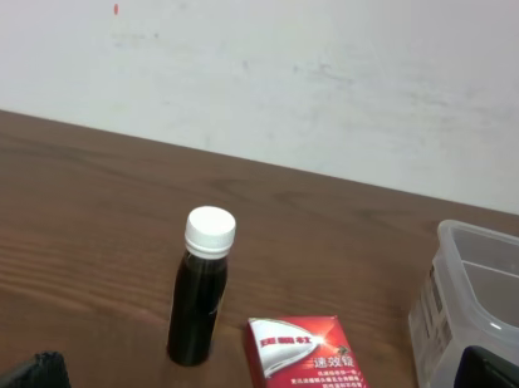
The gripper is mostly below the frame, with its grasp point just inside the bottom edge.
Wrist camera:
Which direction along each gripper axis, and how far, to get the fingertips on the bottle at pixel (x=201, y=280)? Left 3.1 centimeters / down 6.8 centimeters / forward 13.9 centimeters
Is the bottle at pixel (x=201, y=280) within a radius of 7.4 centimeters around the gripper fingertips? No
